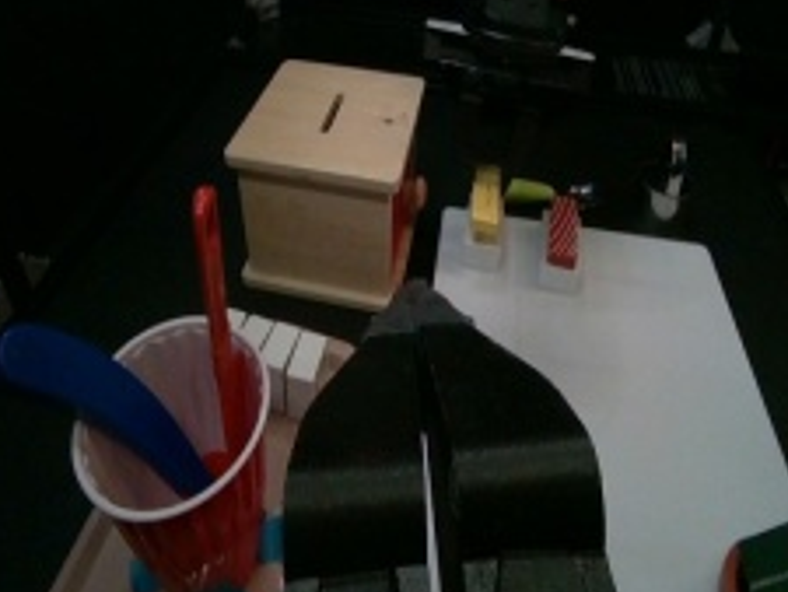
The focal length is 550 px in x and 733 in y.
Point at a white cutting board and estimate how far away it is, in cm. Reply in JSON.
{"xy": [649, 355], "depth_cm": 46.3}
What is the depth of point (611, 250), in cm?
55.1
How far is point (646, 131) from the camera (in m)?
0.712
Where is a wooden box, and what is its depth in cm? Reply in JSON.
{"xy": [330, 194], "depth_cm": 45.9}
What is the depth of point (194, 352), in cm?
33.3
